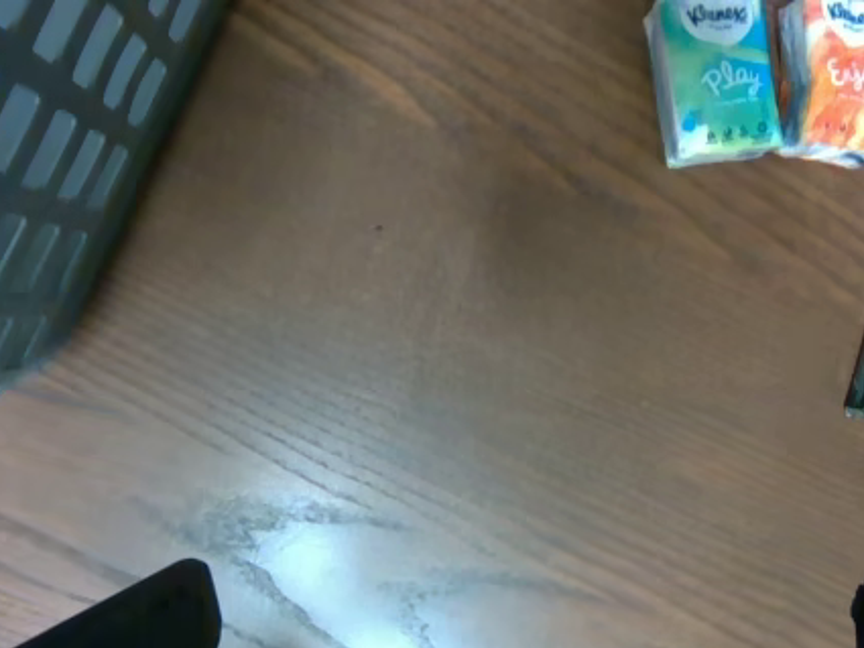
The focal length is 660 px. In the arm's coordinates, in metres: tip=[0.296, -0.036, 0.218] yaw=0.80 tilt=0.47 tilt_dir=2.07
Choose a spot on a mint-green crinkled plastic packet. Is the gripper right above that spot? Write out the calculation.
Mint-green crinkled plastic packet: at (710, 39)
Going straight down, the gripper lands at: (460, 430)
Gap right in the image ≈ 0.111 m
Gap up in the image ≈ 0.182 m
Image right, in the arm's axes = (cos(yaw), sin(yaw)) = (cos(0.80), sin(0.80)) = (0.697, 0.717)
Image up, in the arm's axes = (-sin(yaw), cos(yaw)) = (-0.717, 0.697)
Move = gap right × image right + gap up × image up = 0.111 × (0.697, 0.717) + 0.182 × (-0.717, 0.697) = (-0.053, 0.206) m
New position = tip + move = (0.296, -0.036) + (-0.053, 0.206) = (0.243, 0.170) m
Distance to move = √((-0.053)² + 0.206²) = 0.213 m
Lined up (within 0.02 m)? 0.213 ≥ 0.02, so no
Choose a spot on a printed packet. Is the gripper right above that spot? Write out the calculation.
Printed packet: at (836, 31)
Going straight down, the gripper lands at: (460, 430)
Gap right in the image ≈ 0.170 m
Gap up in the image ≈ 0.187 m
Image right, in the arm's axes = (cos(yaw), sin(yaw)) = (cos(0.80), sin(0.80)) = (0.697, 0.717)
Image up, in the arm's axes = (-sin(yaw), cos(yaw)) = (-0.717, 0.697)
Move = gap right × image right + gap up × image up = 0.170 × (0.697, 0.717) + 0.187 × (-0.717, 0.697) = (-0.016, 0.252) m
New position = tip + move = (0.296, -0.036) + (-0.016, 0.252) = (0.280, 0.216) m
Distance to move = √((-0.016)² + 0.252²) = 0.253 m
Lined up (within 0.02 m)? 0.253 ≥ 0.02, so no
